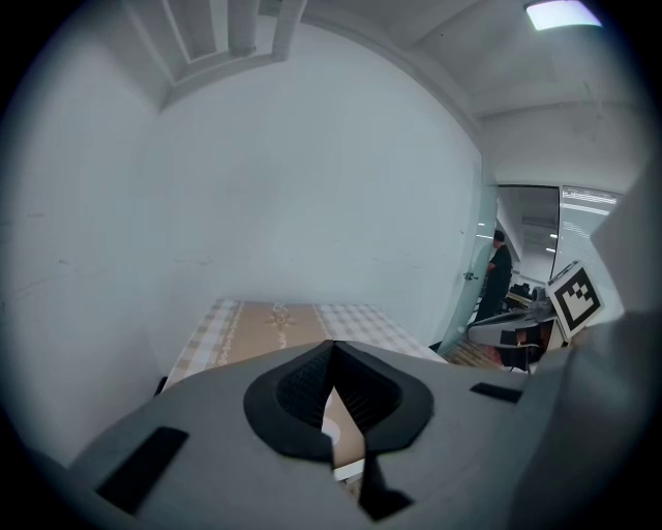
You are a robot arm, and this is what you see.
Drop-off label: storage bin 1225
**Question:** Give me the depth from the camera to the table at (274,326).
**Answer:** Around 48.7 cm.

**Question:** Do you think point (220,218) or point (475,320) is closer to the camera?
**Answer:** That's point (220,218).

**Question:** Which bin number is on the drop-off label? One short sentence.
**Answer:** The drop-off label says bin 1225.

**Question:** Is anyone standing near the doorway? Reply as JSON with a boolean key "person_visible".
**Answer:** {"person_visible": true}

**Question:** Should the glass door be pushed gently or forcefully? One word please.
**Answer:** Gently

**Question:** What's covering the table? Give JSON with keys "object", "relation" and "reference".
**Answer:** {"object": "checked tablecloth", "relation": "on", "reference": "table"}

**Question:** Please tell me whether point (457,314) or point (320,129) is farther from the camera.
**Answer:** Point (457,314) is the farther one.

